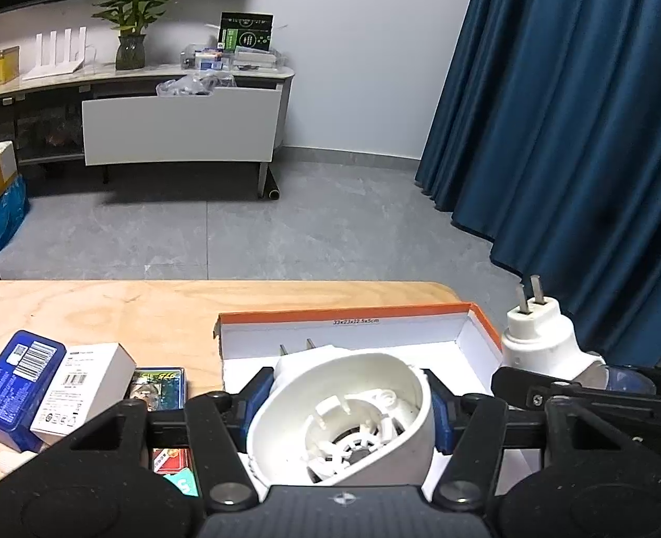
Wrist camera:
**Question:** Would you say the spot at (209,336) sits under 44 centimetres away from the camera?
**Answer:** Yes

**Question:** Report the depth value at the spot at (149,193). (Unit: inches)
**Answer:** 50.4

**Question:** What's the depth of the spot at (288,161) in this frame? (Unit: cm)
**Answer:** 171.1

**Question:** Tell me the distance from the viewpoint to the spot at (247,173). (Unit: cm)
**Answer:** 153.8

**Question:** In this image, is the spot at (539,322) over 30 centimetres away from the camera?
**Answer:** No

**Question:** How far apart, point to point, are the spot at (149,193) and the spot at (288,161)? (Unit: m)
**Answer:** 0.666

